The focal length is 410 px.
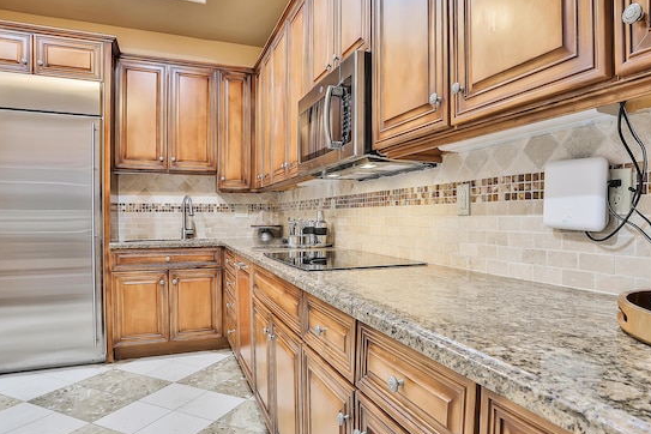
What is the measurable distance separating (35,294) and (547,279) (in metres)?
3.12

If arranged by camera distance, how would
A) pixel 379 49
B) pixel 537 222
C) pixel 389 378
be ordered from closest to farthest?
pixel 389 378 < pixel 537 222 < pixel 379 49

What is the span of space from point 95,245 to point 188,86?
145 cm

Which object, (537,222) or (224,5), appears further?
(224,5)

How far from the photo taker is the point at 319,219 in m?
2.65

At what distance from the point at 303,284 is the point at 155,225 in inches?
106

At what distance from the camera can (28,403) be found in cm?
237

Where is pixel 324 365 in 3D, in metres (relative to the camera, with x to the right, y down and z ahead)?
(0.00, 0.44, 1.21)

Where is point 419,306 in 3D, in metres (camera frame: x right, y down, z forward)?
(0.21, 0.20, 0.90)

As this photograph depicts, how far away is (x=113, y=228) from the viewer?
345cm

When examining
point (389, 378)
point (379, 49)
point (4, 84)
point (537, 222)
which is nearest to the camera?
point (389, 378)

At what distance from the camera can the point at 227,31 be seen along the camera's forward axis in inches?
140

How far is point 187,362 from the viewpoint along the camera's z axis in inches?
119

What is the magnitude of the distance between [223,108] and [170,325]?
1807 millimetres

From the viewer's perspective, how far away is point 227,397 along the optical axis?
2400mm

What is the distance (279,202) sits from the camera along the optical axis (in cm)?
379

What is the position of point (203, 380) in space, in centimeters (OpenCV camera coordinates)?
(-78, 105, 267)

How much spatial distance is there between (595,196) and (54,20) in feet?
13.0

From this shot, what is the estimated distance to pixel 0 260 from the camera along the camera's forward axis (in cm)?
279

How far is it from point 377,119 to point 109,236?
7.72 feet

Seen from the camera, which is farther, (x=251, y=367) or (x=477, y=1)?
(x=251, y=367)

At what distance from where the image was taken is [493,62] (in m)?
0.94

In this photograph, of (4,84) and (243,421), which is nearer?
(243,421)
